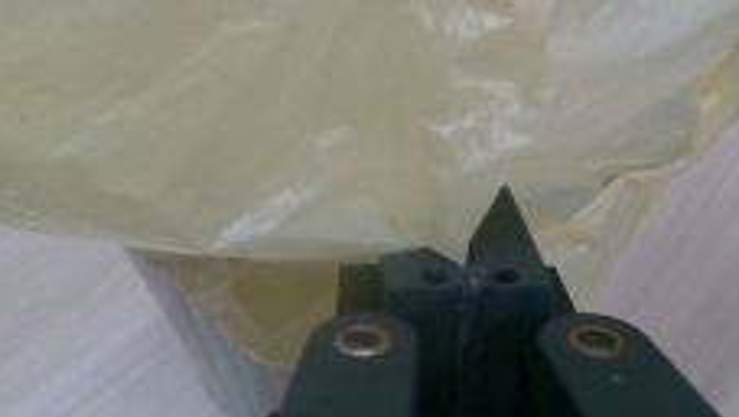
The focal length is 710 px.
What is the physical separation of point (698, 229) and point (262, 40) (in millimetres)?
409

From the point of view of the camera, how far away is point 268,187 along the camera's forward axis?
102mm

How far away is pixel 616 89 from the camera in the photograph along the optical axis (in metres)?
0.112

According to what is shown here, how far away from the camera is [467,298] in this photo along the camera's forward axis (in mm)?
82

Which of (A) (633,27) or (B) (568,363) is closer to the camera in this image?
(B) (568,363)

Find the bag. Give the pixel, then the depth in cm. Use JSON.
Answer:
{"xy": [301, 37], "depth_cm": 9.6}

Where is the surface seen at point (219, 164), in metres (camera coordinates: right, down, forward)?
(-0.021, -0.006, 0.099)

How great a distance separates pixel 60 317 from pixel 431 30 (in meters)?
0.335

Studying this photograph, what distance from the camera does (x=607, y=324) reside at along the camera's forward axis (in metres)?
0.077

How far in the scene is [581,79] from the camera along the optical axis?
108 millimetres

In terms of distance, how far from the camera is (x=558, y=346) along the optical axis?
0.239 ft

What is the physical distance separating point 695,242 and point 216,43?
1.332 ft

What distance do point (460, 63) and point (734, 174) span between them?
1.404 ft

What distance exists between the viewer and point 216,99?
9.6cm

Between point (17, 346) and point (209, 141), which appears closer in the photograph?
point (209, 141)

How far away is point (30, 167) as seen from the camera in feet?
0.308

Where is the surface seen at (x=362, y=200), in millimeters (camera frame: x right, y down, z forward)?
(-1, -1, 101)

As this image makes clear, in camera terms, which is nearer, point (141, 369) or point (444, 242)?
point (444, 242)

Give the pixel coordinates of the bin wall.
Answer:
[183, 294]
